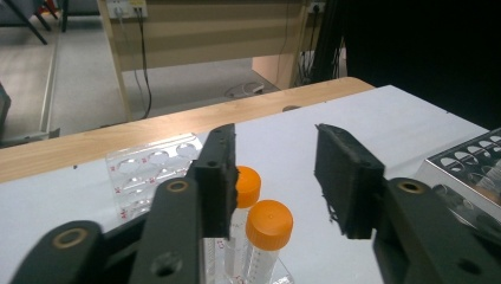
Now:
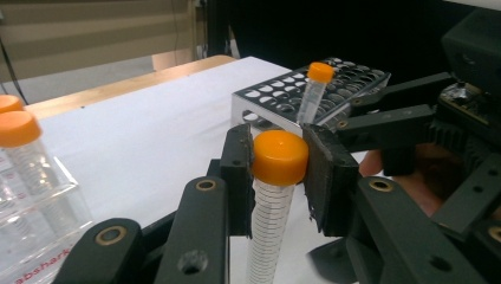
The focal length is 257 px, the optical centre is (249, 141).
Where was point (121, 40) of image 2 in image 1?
[233, 41]
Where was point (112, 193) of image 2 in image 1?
hidden
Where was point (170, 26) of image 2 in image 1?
[280, 31]
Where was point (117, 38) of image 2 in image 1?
[230, 38]
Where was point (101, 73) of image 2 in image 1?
[205, 67]
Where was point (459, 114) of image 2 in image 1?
out of view
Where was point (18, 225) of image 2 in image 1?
out of view
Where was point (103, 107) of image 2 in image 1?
[247, 129]
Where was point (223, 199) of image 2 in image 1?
on the gripper
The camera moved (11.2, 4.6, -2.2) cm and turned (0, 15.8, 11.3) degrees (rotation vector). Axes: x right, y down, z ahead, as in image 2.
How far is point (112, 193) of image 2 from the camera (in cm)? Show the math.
In image 1: hidden, so can't triangulate
Depth by eye ≈ 25.2 cm
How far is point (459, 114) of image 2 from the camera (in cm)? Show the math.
In image 1: out of view, so can't triangulate
Depth by eye ≈ 12.1 cm
